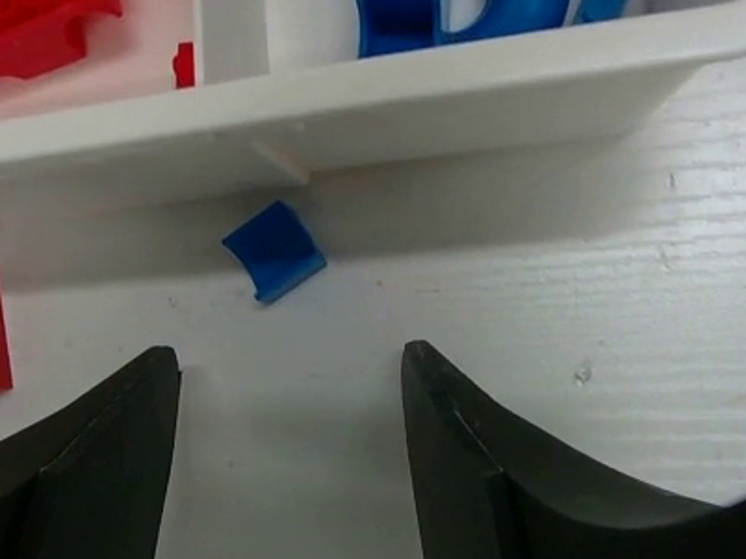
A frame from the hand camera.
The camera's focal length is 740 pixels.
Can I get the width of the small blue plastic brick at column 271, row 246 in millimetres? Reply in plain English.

Something like 16mm.

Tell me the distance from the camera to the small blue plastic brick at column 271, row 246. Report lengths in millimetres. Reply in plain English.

Roughly 158mm from the viewpoint.

